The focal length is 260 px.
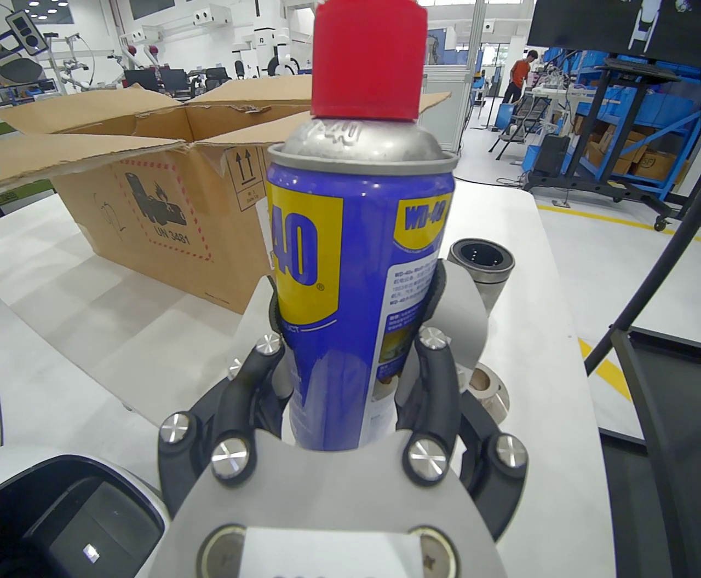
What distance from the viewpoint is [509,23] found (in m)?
3.866

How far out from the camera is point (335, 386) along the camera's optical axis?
9.8 cm

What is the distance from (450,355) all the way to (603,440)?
948 millimetres

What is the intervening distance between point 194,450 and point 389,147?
0.095 meters

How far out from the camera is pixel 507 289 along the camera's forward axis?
0.285 meters

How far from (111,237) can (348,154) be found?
0.366 m

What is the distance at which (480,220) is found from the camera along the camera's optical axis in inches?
16.06

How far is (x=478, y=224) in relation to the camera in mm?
397

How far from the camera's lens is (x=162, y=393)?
0.206 meters

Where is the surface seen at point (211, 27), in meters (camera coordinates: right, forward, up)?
(-2.351, 4.488, 4.622)

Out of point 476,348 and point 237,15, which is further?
point 237,15

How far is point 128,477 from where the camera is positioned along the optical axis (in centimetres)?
40.7

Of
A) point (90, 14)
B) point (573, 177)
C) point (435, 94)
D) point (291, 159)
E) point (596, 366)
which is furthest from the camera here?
point (90, 14)

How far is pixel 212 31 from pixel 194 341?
6.670 meters

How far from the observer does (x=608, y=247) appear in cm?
150.0

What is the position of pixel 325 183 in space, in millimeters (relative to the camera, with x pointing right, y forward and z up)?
(-4, 66, 24)

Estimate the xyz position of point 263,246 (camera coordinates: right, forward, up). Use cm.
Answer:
(-7.4, 25.2, 3.1)

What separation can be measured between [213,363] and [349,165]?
22.3cm

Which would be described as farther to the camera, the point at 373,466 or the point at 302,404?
the point at 302,404

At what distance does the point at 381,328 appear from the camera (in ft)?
0.286

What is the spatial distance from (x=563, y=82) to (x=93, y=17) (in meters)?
7.697

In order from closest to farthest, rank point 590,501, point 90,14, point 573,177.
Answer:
point 590,501 < point 573,177 < point 90,14

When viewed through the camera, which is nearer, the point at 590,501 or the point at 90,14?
the point at 590,501
